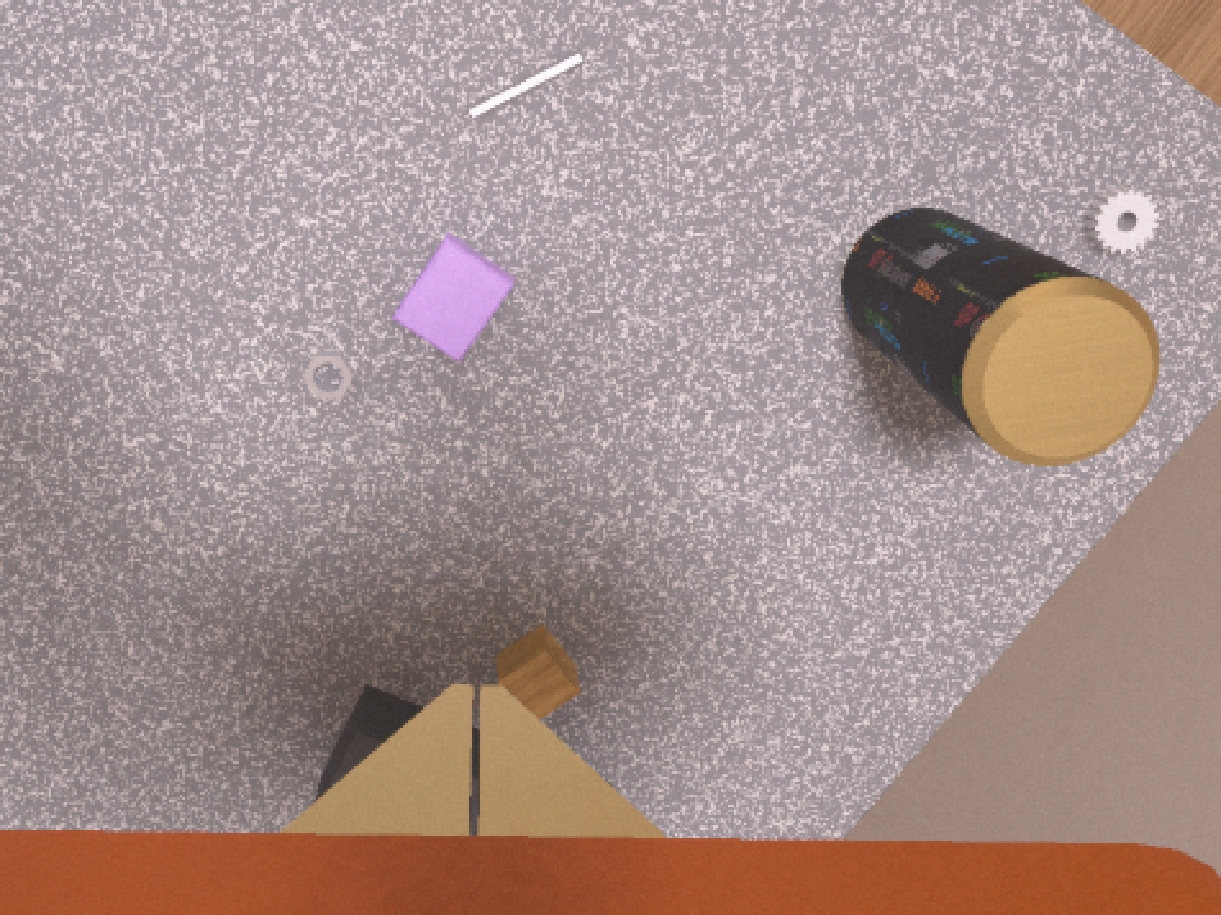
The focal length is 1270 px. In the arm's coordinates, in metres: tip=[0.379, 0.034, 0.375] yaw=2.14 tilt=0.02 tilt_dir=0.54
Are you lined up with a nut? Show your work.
Nut: at (329, 388)
Where the gripper would land: (484, 276)
Offset right in the picture ≈ -0.057 m
Offset up in the picture ≈ -0.046 m
Picture right, in the arm's axes = (cos(yaw), sin(yaw)) = (cos(2.14), sin(2.14)) = (-0.539, 0.842)
Picture up, in the arm's axes = (-sin(yaw), cos(yaw)) = (-0.842, -0.539)
Move = offset right · picture right + offset up · picture up = -0.057 · (-0.539, 0.842) + (-0.046) · (-0.842, -0.539) = (0.069, -0.023) m
Target = tip + move = (0.379, 0.034) + (0.069, -0.023) = (0.448, 0.011) m
Distance to move = √(0.069² + (-0.023)²) = 0.073 m
Lined up (within 0.02 m)? 0.073 ≥ 0.02, so no
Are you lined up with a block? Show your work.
Block: at (452, 298)
Where the gripper would land: (484, 276)
Offset right in the picture ≈ -0.011 m
Offset up in the picture ≈ -0.008 m
Picture right, in the arm's axes = (cos(yaw), sin(yaw)) = (cos(2.14), sin(2.14)) = (-0.539, 0.842)
Picture up, in the arm's axes = (-sin(yaw), cos(yaw)) = (-0.842, -0.539)
Move = offset right · picture right + offset up · picture up = -0.011 · (-0.539, 0.842) + (-0.008) · (-0.842, -0.539) = (0.013, -0.005) m
Target = tip + move = (0.379, 0.034) + (0.013, -0.005) = (0.392, 0.029) m
Distance to move = √(0.013² + (-0.005)²) = 0.014 m
Lined up (within 0.02 m)? 0.014 < 0.02, so yes
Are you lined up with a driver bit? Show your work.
Driver bit: at (524, 85)
Where the gripper would land: (484, 276)
Offset right in the picture ≈ 0.013 m
Offset up in the picture ≈ 0.064 m
Picture right, in the arm's axes = (cos(yaw), sin(yaw)) = (cos(2.14), sin(2.14)) = (-0.539, 0.842)
Picture up, in the arm's axes = (-sin(yaw), cos(yaw)) = (-0.842, -0.539)
Move = offset right · picture right + offset up · picture up = 0.013 · (-0.539, 0.842) + 0.064 · (-0.842, -0.539) = (-0.061, -0.024) m
Target = tip + move = (0.379, 0.034) + (-0.061, -0.024) = (0.318, 0.010) m
Distance to move = √((-0.061)² + (-0.024)²) = 0.066 m
Lined up (within 0.02 m)? 0.066 ≥ 0.02, so no
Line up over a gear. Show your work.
Gear: at (1129, 226)
Where the gripper would land: (484, 276)
Offset right in the picture ≈ 0.229 m
Offset up in the picture ≈ 0.021 m
Picture right, in the arm's axes = (cos(yaw), sin(yaw)) = (cos(2.14), sin(2.14)) = (-0.539, 0.842)
Picture up, in the arm's axes = (-sin(yaw), cos(yaw)) = (-0.842, -0.539)
Move = offset right · picture right + offset up · picture up = 0.229 · (-0.539, 0.842) + 0.021 · (-0.842, -0.539) = (-0.141, 0.181) m
Target = tip + move = (0.379, 0.034) + (-0.141, 0.181) = (0.238, 0.215) m
Distance to move = √((-0.141)² + 0.181²) = 0.229 m
Already lined up (within 0.02 m)? 0.229 ≥ 0.02, so no
